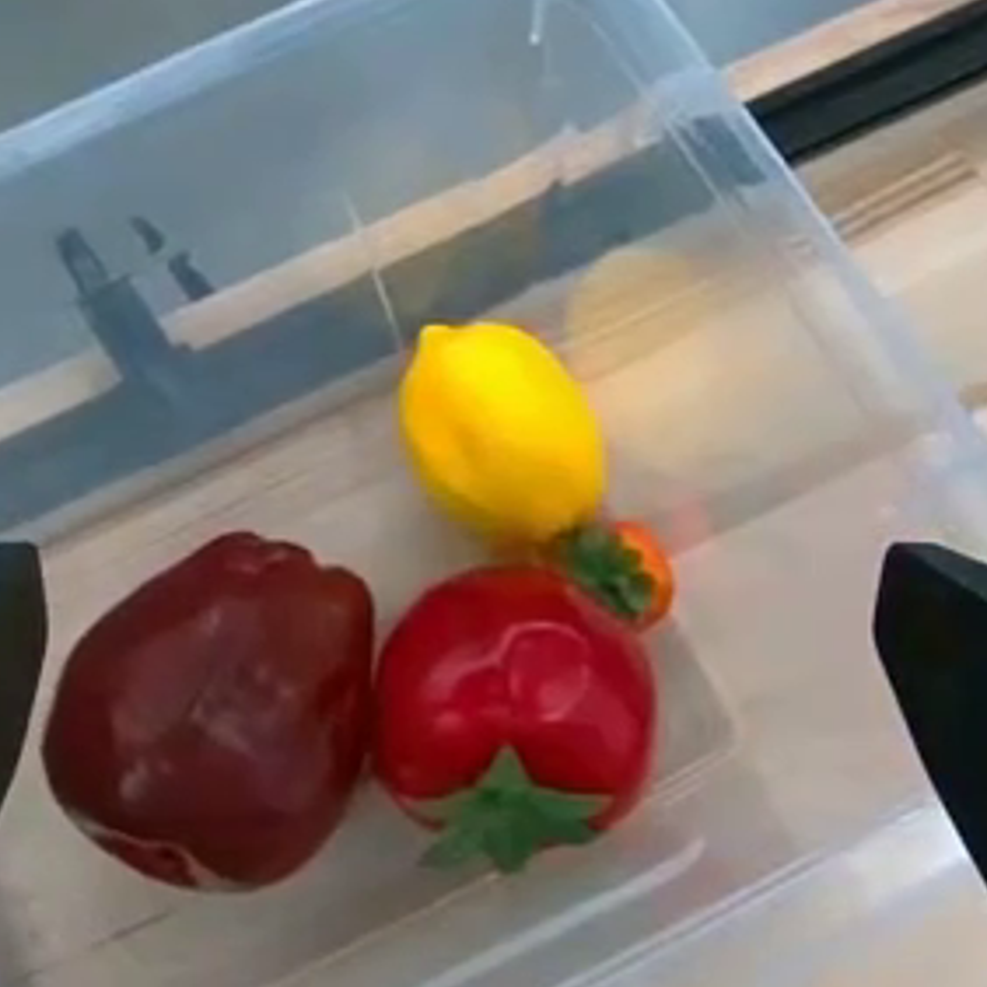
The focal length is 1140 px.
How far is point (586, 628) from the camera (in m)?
0.27
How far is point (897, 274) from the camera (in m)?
0.35
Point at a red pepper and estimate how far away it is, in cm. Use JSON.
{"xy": [512, 701], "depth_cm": 25.7}
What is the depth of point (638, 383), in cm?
34.7
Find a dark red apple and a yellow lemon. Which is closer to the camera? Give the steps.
Dark red apple: at (215, 701), depth: about 26.0 cm
Yellow lemon: at (498, 425), depth: about 29.8 cm
Depths: 26.0 < 29.8
Closer to the camera: dark red apple
